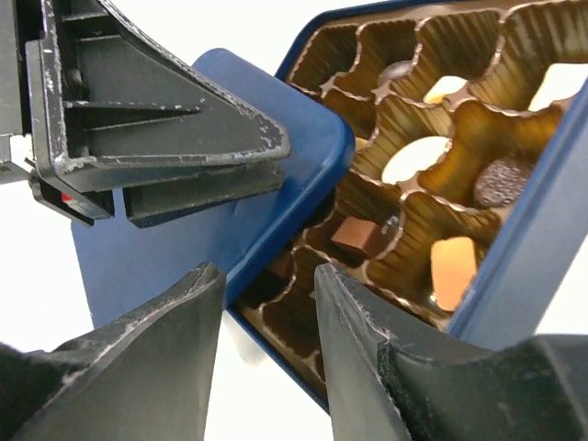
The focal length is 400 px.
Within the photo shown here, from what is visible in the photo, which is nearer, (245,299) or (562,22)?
(562,22)

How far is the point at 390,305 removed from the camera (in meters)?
0.10

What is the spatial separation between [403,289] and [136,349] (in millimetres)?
124

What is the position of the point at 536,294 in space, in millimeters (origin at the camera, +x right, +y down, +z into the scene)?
(88, 27, 148)

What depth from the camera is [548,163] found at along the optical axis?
0.13m

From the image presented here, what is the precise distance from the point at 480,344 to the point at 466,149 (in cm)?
8.2

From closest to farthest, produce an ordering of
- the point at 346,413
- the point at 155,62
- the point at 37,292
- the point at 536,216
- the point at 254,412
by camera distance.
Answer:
the point at 346,413, the point at 536,216, the point at 155,62, the point at 254,412, the point at 37,292

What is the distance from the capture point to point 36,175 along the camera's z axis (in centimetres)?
13.0

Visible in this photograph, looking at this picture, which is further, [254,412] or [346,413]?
[254,412]

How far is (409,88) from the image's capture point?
0.20 m

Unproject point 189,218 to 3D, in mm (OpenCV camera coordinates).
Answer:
(-58, -1, 219)

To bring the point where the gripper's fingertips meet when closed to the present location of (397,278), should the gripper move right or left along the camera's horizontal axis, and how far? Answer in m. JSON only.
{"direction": "right", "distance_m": 0.053}

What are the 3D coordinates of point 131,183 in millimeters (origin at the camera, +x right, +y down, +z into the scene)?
(-59, -13, 142)

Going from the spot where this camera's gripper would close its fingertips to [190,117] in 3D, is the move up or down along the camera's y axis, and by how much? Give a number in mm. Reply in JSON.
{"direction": "up", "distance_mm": 57}

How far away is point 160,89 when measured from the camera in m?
0.15

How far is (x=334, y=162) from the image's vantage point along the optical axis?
7.20 inches

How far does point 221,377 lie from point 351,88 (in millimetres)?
204

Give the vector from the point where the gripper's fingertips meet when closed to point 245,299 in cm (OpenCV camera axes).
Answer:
(-1.5, 2.2, 5.2)

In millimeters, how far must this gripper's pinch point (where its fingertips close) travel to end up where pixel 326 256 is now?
50

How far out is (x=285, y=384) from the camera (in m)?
0.23

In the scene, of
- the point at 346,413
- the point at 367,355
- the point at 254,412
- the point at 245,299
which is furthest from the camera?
the point at 254,412

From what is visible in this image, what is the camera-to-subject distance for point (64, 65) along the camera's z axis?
13.1cm

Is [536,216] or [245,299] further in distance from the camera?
[245,299]

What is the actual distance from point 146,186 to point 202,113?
0.06m

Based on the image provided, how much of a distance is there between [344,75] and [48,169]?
0.544 ft

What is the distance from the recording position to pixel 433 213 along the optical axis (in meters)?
0.17
